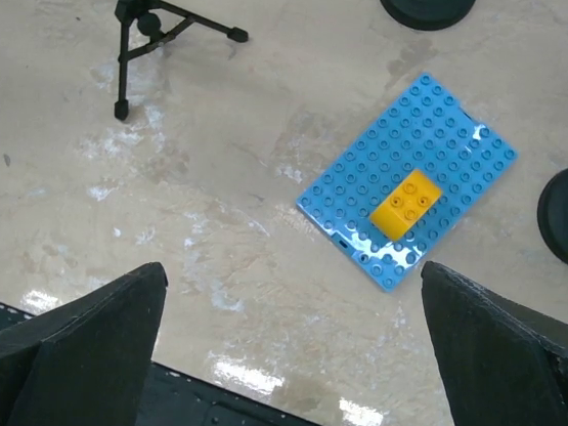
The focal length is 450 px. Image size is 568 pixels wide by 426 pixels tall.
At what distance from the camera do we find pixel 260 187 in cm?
46.7

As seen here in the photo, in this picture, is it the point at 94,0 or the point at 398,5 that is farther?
the point at 94,0

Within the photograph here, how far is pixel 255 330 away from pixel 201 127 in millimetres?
220

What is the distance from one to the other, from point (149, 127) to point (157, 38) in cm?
9.2

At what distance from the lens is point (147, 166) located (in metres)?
0.478

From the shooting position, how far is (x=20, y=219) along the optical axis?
0.478 metres

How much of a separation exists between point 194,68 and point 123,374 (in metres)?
0.431

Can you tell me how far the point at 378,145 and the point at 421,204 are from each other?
0.312ft

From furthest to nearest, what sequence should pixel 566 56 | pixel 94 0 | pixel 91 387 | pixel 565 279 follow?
pixel 94 0 > pixel 566 56 > pixel 565 279 > pixel 91 387

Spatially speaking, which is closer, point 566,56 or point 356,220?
point 356,220

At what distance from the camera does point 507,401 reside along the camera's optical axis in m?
0.090

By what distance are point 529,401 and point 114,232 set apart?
44.8 cm

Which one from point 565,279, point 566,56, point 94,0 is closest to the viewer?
point 565,279

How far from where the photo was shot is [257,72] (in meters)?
0.486

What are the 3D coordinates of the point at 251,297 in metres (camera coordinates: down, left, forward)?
(0.085, 0.033, 0.451)

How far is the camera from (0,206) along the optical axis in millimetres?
481

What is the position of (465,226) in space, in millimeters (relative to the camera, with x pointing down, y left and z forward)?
(14, -185, 447)

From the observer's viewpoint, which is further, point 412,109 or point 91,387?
point 412,109

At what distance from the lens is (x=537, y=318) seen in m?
0.096

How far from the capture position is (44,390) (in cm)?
8.0

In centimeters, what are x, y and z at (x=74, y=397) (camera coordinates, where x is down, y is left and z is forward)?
(3.7, 4.3, 9.0)

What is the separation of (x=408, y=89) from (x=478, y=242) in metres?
0.171

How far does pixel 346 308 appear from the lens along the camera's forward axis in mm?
443
